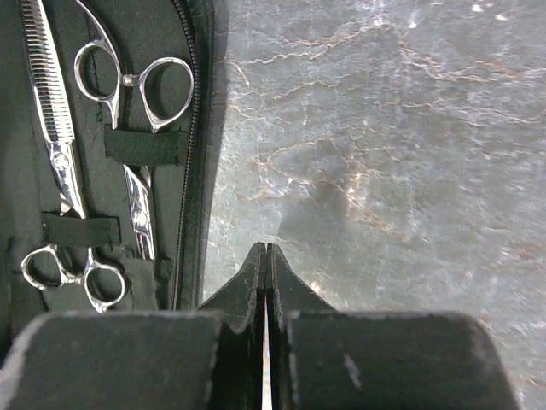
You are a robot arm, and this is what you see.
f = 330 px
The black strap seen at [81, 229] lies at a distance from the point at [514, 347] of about 239 millimeters.
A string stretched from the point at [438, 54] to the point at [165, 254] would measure 162 millimeters.
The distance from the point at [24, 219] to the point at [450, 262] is 230 millimeters.
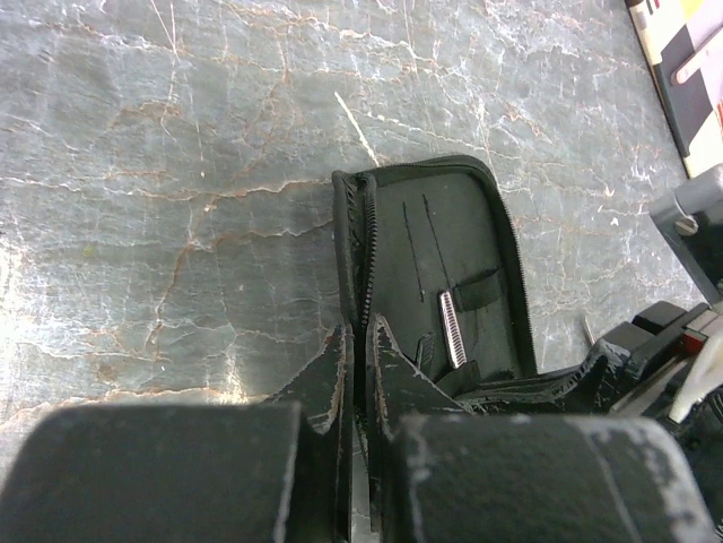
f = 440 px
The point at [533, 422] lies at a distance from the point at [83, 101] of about 193 millimeters.
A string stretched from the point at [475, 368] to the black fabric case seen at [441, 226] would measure 84 millimeters.
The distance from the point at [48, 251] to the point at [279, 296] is 91 millimeters.
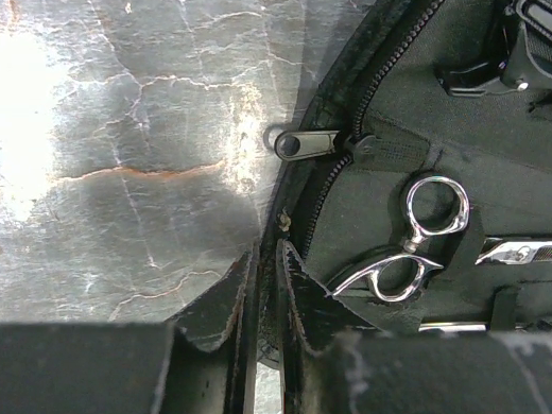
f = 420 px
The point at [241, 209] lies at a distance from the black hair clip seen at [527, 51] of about 109 millimeters.
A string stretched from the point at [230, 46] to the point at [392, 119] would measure 62 millimeters.
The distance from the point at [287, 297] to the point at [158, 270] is 53 millimeters.
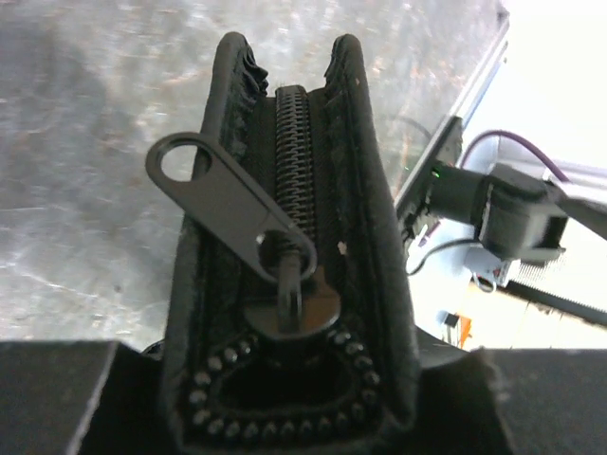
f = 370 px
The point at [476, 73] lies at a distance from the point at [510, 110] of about 162 millimeters.
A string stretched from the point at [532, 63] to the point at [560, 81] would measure 51 millimeters.
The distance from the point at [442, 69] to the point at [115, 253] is 384 millimeters.
